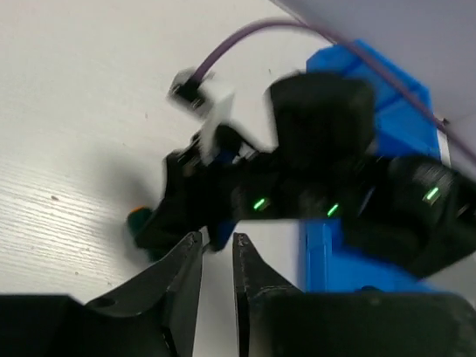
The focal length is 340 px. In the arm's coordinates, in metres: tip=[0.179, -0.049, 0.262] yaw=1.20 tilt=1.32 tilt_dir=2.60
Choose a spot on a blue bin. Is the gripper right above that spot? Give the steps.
Blue bin: pixel (324, 272)
Going straight down, the gripper lands at: (84, 293)
Gap right in the image ≈ 0.281 m
Gap up in the image ≈ 0.041 m
Image right, in the arm's axes = (cos(yaw), sin(yaw)) = (cos(1.20), sin(1.20)) = (0.362, 0.932)
Image up, in the arm's axes = (-sin(yaw), cos(yaw)) = (-0.932, 0.362)
Move = gap right · image right + gap up · image up = 0.281 · (0.362, 0.932) + 0.041 · (-0.932, 0.362) = (0.064, 0.277) m
New position = tip + move = (0.179, -0.049) + (0.064, 0.277) = (0.243, 0.228) m
Distance to move = √(0.064² + 0.277²) = 0.284 m
Lined up (within 0.02 m)? 0.284 ≥ 0.02, so no
